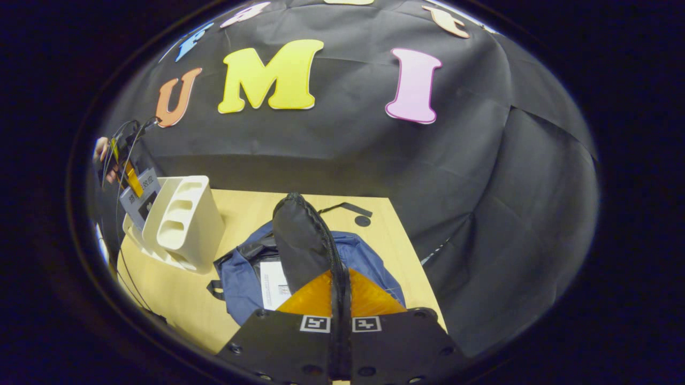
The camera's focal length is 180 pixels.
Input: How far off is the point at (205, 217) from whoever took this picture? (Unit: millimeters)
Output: Around 371 mm
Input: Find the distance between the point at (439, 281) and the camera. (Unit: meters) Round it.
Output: Around 0.74 m
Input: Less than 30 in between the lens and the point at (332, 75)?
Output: Yep
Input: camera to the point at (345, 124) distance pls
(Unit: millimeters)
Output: Around 492 mm
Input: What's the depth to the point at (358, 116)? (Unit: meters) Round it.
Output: Around 0.47 m
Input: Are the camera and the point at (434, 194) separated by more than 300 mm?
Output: Yep
